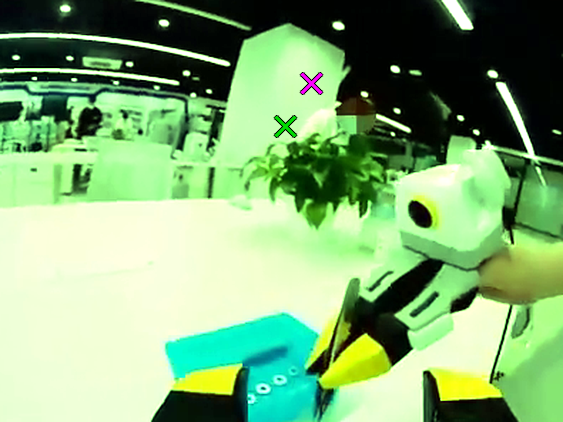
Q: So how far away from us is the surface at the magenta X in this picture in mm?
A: About 3189 mm.
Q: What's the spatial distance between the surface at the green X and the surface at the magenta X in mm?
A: Roughly 606 mm.
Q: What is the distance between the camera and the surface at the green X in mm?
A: 3142 mm from the camera.
